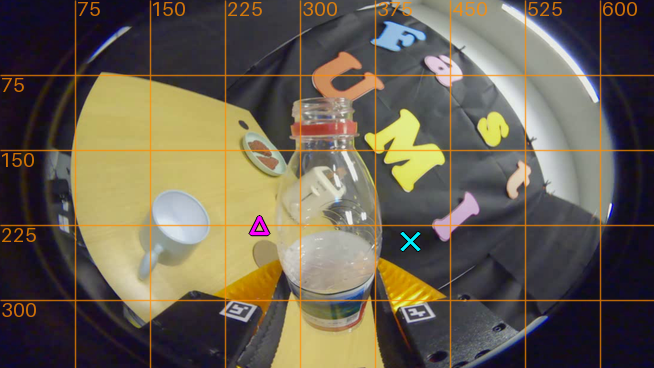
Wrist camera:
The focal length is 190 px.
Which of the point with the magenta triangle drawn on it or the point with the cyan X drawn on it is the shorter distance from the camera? the point with the magenta triangle drawn on it
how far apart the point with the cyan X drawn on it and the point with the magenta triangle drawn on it 28.9 inches
